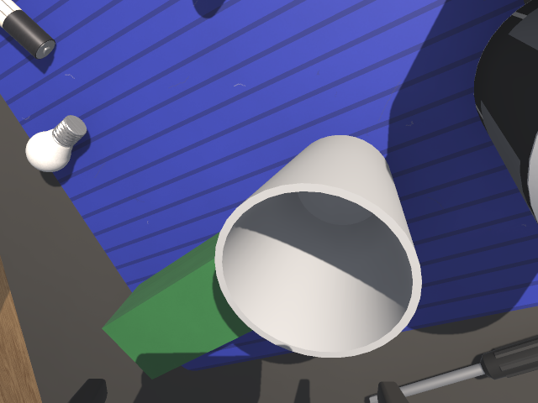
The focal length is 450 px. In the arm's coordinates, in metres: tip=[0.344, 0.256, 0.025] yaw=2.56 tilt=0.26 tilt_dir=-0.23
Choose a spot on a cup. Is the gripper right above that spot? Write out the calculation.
Cup: pixel (323, 253)
Going straight down, the gripper lands at: (288, 267)
Offset right in the picture ≈ 0.014 m
Offset up in the picture ≈ -0.003 m
Picture right, in the arm's axes = (cos(yaw), sin(yaw)) = (cos(2.56), sin(2.56)) = (-0.836, 0.549)
Picture up, in the arm's axes = (-sin(yaw), cos(yaw)) = (-0.549, -0.836)
Move = offset right × picture right + offset up × picture up = 0.014 × (-0.836, 0.549) + (-0.003) × (-0.549, -0.836) = (-0.010, 0.010) m
Goal = tip + move = (0.344, 0.256) + (-0.010, 0.010) = (0.334, 0.266) m
Distance to move = √((-0.010)² + 0.010²) = 0.014 m
Lined up (within 0.02 m)? 0.014 < 0.02, so yes
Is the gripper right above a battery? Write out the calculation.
Battery: pixel (25, 30)
Going straight down, the gripper lands at: (288, 267)
Offset right in the picture ≈ -0.152 m
Offset up in the picture ≈ 0.099 m
Picture right, in the arm's axes = (cos(yaw), sin(yaw)) = (cos(2.56), sin(2.56)) = (-0.836, 0.549)
Picture up, in the arm's axes = (-sin(yaw), cos(yaw)) = (-0.549, -0.836)
Move = offset right × picture right + offset up × picture up = -0.152 × (-0.836, 0.549) + 0.099 × (-0.549, -0.836) = (0.073, -0.166) m
Goal = tip + move = (0.344, 0.256) + (0.073, -0.166) = (0.417, 0.090) m
Distance to move = √(0.073² + (-0.166)²) = 0.181 m
Lined up (within 0.02 m)? 0.181 ≥ 0.02, so no
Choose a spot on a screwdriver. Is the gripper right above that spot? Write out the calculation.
Screwdriver: pixel (489, 364)
Going straight down, the gripper lands at: (288, 267)
Offset right in the picture ≈ 0.110 m
Offset up in the picture ≈ -0.073 m
Picture right, in the arm's axes = (cos(yaw), sin(yaw)) = (cos(2.56), sin(2.56)) = (-0.836, 0.549)
Picture up, in the arm's axes = (-sin(yaw), cos(yaw)) = (-0.549, -0.836)
Move = offset right × picture right + offset up × picture up = 0.110 × (-0.836, 0.549) + (-0.073) × (-0.549, -0.836) = (-0.052, 0.121) m
Goal = tip + move = (0.344, 0.256) + (-0.052, 0.121) = (0.292, 0.377) m
Distance to move = √((-0.052)² + 0.121²) = 0.132 m
Lined up (within 0.02 m)? 0.132 ≥ 0.02, so no
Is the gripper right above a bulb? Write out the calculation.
Bulb: pixel (55, 144)
Going straight down, the gripper lands at: (288, 267)
Offset right in the picture ≈ -0.143 m
Offset up in the picture ≈ 0.038 m
Picture right, in the arm's axes = (cos(yaw), sin(yaw)) = (cos(2.56), sin(2.56)) = (-0.836, 0.549)
Picture up, in the arm's axes = (-sin(yaw), cos(yaw)) = (-0.549, -0.836)
Move = offset right × picture right + offset up × picture up = -0.143 × (-0.836, 0.549) + 0.038 × (-0.549, -0.836) = (0.099, -0.110) m
Goal = tip + move = (0.344, 0.256) + (0.099, -0.110) = (0.443, 0.146) m
Distance to move = √(0.099² + (-0.110)²) = 0.148 m
Lined up (within 0.02 m)? 0.148 ≥ 0.02, so no
